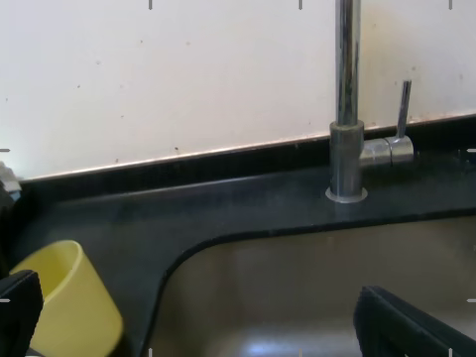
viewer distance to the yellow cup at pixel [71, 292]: 23.7 cm
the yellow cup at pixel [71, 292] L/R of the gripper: Left
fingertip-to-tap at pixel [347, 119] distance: 33.9 cm
